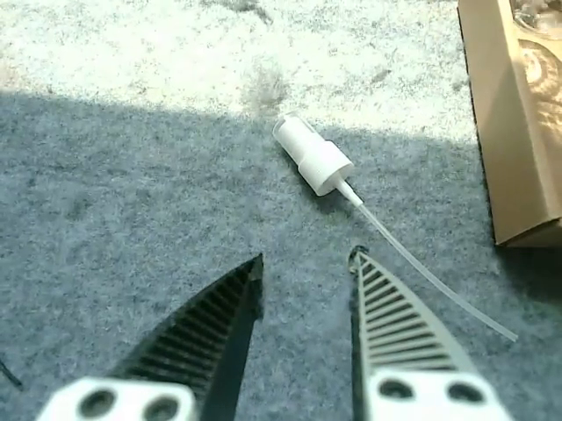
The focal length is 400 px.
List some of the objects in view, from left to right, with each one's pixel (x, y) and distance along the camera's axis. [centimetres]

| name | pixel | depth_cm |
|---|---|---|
| white spray pump nozzle | [322, 165] | 18.4 |
| brown cardboard box | [515, 72] | 17.9 |

